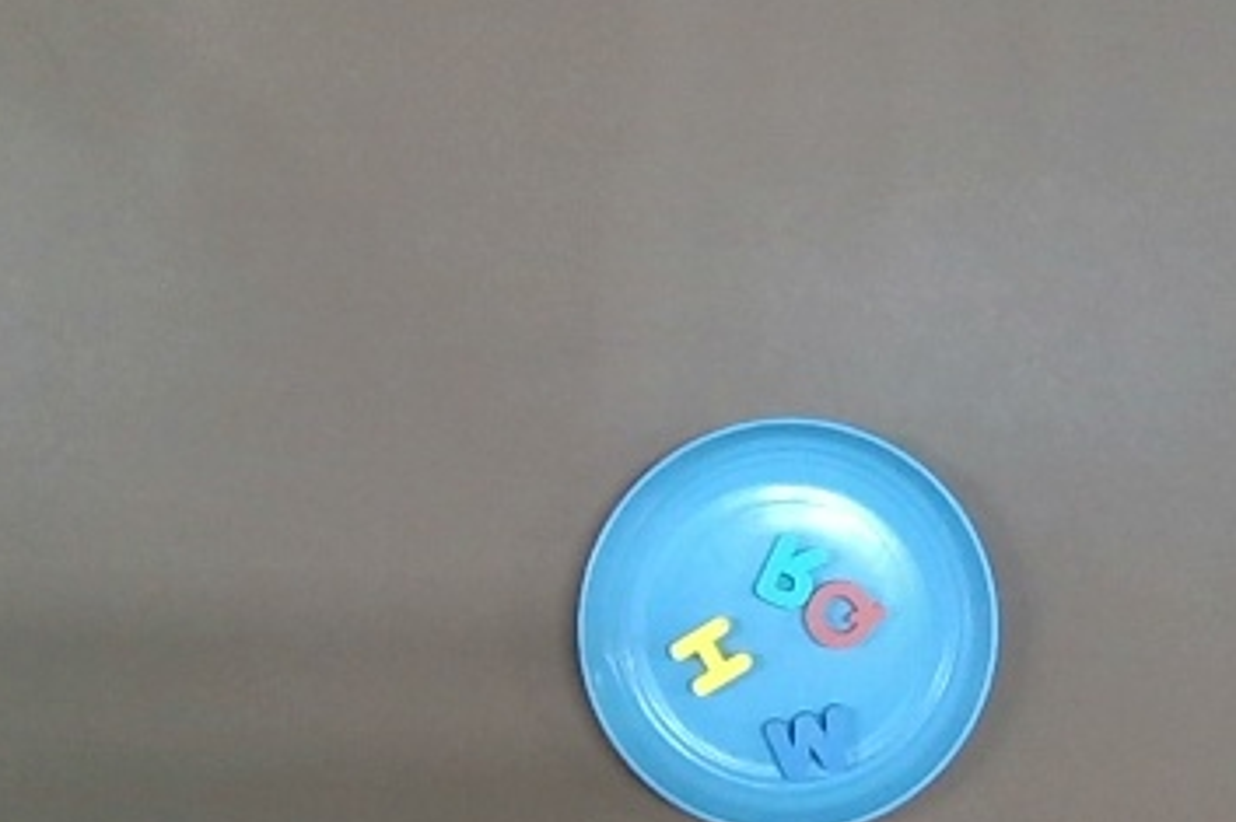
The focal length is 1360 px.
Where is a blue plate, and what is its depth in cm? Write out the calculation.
Position in the image: (789, 596)
Endpoints: (579, 627), (996, 627)
Size in pixels = 996 - 579 = 417 px
True size ≈ 19.6 cm
Distance from the camera = focal length · true size / size in pixels = 1360 · 19.6 / 417 = 63.9 cm
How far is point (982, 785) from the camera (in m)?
0.658
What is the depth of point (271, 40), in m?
0.659
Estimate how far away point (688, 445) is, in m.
0.633
